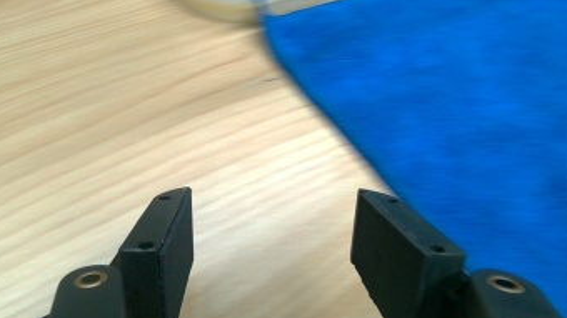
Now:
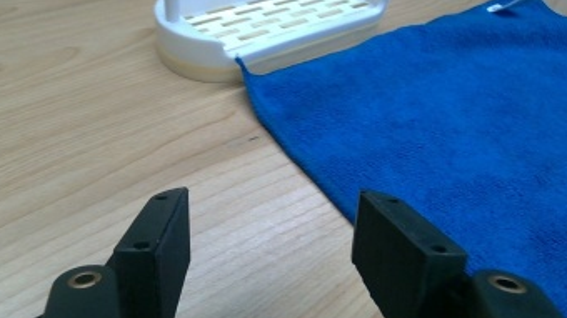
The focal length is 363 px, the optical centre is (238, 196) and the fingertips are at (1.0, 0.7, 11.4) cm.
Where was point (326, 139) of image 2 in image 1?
[346, 81]
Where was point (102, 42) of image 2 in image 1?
out of view
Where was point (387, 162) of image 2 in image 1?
[409, 106]
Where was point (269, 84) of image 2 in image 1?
[288, 25]
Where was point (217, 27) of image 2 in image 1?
out of view
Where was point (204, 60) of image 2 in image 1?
out of view
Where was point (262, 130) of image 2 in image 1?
[281, 72]
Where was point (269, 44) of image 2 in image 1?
out of view
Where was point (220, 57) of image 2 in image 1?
out of view
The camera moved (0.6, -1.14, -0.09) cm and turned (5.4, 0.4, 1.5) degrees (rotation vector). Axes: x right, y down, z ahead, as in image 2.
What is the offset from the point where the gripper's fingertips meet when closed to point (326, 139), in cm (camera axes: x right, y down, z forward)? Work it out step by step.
Match in image 1: (346, 81)
Lens distortion: small
Without the rotation = (346, 81) rotated by (-5.4, -0.4, -1.5) degrees = (338, 115)
Disparity in y = 115 - 139 = -24 px
Pixels from centre = 115 - 196 = -81 px
Depth = (focal length * move down - pixels from centre * move ahead) / disparity = (363 * (-1.14) - (-81) * (-0.09)) / (-24) = (-413.82 - 7.29) / (-24) = -421.11 / (-24) = 17.5 cm
Right of the camera = (x - centre x) * depth / focal length = (326 - 238) * 17.5 / 363 = 4.2 cm
Down from the camera = (y - centre y) * depth / focal length = (139 - 196) * 17.5 / 363 = -2.7 cm
Offset = (right, down, depth) - fingertips = (4.2, -2.7, 17.5) - (1.0, 0.7, 11.4) = (3.2, -3.4, 6.1) cm
Between the fingers? no
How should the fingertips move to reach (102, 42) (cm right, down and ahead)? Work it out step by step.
Match in image 1: out of view, so can't triangulate
Depth ≈ 21.9 cm
Right of the camera = (x - centre x) * depth / focal length = (102 - 238) * 21.9 / 363 = -8.2 cm
Down from the camera = (y - centre y) * depth / focal length = (42 - 196) * 21.9 / 363 = -9.3 cm
Offset = (right, down, depth) - fingertips = (-8.2, -9.3, 21.9) - (1.0, 0.7, 11.4) = (-9.2, -10.0, 10.5) cm
Between the fingers? no
